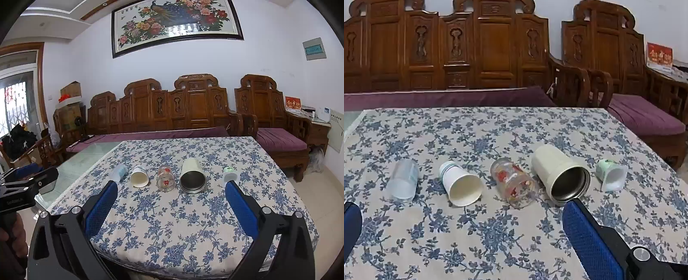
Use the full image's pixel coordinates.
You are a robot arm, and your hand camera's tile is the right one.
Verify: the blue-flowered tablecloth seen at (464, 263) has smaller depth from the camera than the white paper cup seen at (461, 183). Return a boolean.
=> true
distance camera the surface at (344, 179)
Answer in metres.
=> about 0.472 m
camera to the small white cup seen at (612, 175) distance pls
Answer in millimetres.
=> about 548 mm
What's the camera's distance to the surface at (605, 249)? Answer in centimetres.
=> about 8.3 cm
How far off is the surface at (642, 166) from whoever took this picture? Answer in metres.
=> about 0.659 m
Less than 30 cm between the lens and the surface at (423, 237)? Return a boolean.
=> false
